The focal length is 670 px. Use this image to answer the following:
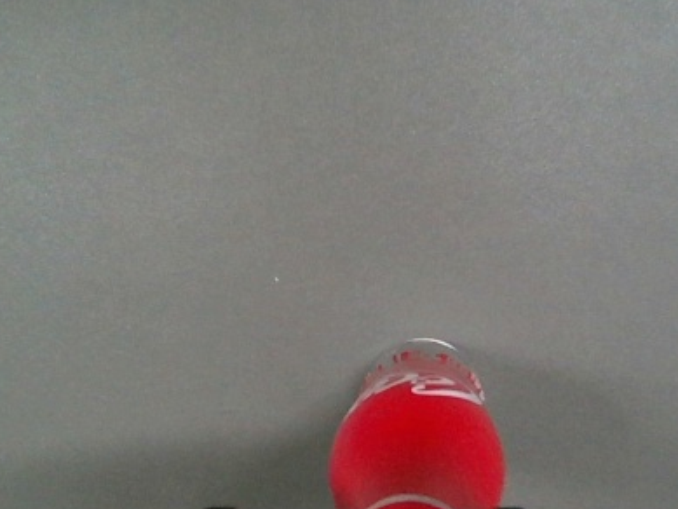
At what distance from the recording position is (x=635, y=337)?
280 millimetres

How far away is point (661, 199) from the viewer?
0.278 m

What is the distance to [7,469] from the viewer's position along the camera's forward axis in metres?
0.313

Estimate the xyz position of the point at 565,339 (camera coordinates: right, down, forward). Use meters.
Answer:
(0.099, 0.037, 0.283)

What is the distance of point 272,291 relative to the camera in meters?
0.298

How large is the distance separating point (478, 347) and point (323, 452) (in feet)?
0.273

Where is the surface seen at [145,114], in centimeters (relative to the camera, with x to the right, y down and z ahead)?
(-8.3, -6.0, 30.4)

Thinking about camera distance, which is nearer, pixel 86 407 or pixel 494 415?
pixel 494 415

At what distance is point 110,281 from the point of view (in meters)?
0.307

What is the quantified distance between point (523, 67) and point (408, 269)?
0.099 metres

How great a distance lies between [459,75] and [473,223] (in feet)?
0.207

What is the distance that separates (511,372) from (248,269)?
12.4 cm

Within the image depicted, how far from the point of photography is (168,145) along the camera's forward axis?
30.3 centimetres

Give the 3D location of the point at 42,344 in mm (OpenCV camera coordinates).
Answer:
(-132, 41, 310)

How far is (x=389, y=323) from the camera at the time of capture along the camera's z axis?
292mm

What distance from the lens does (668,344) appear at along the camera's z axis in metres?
0.278

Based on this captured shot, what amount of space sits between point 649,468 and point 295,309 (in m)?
0.171

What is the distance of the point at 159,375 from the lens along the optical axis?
304mm

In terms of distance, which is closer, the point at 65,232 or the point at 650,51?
the point at 650,51

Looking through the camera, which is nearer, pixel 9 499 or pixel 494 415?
pixel 494 415

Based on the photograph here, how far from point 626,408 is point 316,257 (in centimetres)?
15.1
